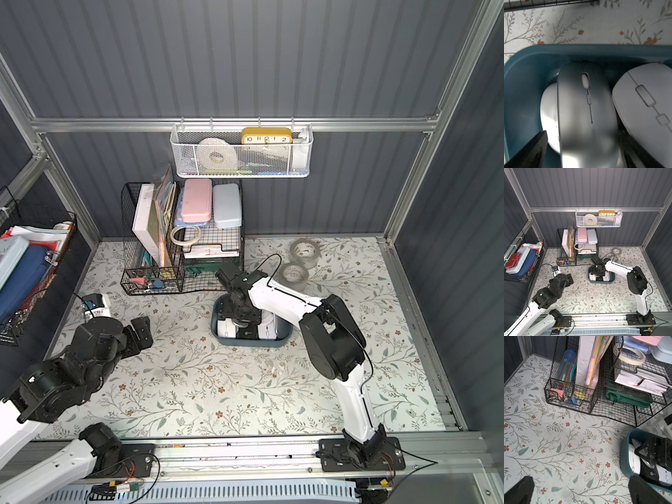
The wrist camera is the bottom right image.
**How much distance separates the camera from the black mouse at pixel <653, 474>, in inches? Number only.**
13.0

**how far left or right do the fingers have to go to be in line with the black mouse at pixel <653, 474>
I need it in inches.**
right: 9.4

